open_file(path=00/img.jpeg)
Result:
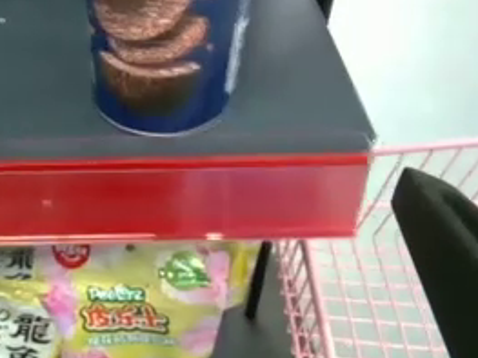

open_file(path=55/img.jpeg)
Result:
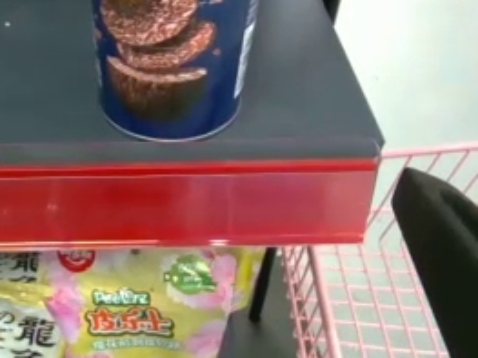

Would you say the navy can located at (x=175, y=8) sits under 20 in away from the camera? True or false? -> true
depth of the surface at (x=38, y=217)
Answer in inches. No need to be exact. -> 10
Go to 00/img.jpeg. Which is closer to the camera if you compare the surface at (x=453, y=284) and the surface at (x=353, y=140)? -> surface at (x=453, y=284)
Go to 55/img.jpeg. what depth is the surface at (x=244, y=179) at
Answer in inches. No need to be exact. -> 11
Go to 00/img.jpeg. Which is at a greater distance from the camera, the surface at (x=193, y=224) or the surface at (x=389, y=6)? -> surface at (x=389, y=6)
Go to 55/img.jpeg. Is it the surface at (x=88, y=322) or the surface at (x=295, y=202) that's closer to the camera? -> surface at (x=295, y=202)
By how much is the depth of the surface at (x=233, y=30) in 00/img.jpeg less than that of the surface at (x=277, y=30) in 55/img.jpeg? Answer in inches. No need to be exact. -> 4
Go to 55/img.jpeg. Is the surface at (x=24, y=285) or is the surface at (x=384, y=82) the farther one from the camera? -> surface at (x=384, y=82)
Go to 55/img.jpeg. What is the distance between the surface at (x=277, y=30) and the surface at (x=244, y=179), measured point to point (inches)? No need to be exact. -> 4
